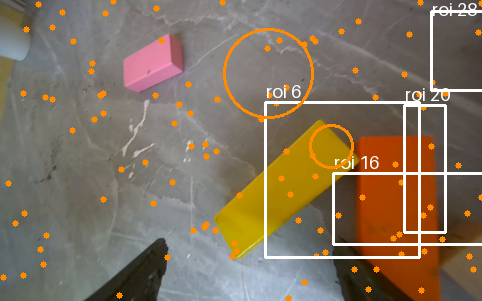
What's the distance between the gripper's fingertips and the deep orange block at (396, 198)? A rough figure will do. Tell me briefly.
approx 78 mm

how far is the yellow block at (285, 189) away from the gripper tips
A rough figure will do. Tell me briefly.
About 38 mm.

